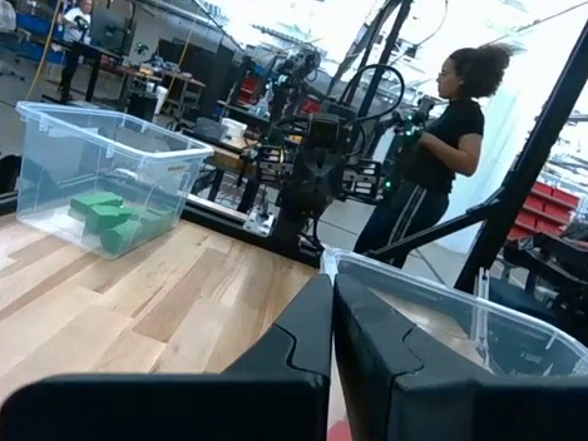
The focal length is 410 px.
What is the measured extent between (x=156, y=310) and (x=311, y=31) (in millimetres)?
4354

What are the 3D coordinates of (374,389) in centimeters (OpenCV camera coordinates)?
(1.4, 2.9, 6.8)

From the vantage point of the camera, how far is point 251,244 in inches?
30.01

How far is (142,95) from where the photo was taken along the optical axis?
449.9 centimetres

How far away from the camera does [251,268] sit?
0.66m

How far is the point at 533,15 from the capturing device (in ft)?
13.16

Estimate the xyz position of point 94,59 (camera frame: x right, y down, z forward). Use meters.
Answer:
(-2.264, -1.828, 4.610)

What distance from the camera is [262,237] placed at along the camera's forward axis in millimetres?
770

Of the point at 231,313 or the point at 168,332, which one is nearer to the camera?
the point at 168,332

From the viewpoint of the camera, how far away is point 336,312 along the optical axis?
0.296ft

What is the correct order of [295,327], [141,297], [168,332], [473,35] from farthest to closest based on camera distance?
[473,35] → [141,297] → [168,332] → [295,327]

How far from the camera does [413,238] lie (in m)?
0.75

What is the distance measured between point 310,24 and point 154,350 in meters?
4.43

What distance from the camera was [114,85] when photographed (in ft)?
15.39

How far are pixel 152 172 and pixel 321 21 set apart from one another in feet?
13.94

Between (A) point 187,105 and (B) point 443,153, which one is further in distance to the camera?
(A) point 187,105

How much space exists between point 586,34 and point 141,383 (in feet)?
2.82
